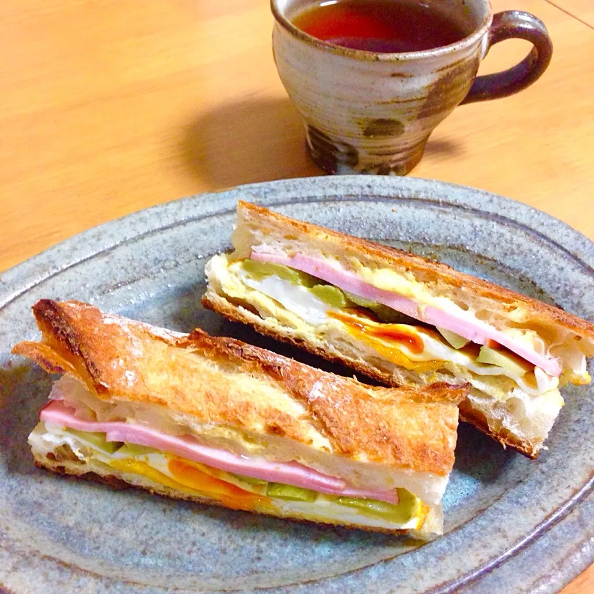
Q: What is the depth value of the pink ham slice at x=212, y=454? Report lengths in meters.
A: Approximately 0.291 meters.
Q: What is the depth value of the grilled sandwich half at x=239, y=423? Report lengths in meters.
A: Approximately 0.283 meters.
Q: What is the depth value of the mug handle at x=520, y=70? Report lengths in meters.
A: Approximately 0.387 meters.
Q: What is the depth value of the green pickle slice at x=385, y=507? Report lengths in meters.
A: Approximately 0.285 meters.
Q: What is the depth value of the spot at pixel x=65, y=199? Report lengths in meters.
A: Approximately 0.397 meters.
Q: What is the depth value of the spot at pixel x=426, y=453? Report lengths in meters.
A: Approximately 0.278 meters.
